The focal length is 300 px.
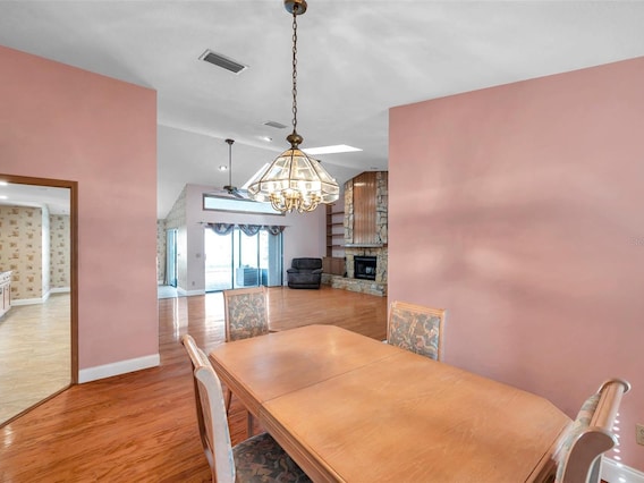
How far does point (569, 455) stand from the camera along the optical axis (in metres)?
0.75

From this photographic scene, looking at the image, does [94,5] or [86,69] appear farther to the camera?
[86,69]

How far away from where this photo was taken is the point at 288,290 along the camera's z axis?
9001 millimetres

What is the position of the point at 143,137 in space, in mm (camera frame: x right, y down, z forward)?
(-1969, -1141, 3226)

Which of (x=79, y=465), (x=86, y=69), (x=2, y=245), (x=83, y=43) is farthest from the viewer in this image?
(x=2, y=245)

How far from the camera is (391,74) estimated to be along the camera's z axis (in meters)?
2.76

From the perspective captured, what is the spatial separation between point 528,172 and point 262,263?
8333 millimetres

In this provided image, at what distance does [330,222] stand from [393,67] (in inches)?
336

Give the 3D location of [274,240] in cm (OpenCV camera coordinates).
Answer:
(-160, -2, 1003)

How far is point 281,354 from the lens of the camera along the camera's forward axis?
1.85m

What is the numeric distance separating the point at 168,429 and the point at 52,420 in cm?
96

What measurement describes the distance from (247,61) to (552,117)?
8.24ft

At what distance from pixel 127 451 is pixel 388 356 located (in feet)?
6.14

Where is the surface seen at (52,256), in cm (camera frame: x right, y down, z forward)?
(-721, 41, 773)

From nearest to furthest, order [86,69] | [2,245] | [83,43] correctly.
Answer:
[83,43], [86,69], [2,245]

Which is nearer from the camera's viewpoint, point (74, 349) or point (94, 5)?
point (94, 5)

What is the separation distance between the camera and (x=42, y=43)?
7.93 ft

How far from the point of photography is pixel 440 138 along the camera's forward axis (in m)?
3.05

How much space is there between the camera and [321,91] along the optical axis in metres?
3.16

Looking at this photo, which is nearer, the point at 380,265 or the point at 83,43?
the point at 83,43

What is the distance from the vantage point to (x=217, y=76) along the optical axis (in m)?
2.89

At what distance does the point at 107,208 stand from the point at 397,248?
122 inches

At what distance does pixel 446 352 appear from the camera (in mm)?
3034
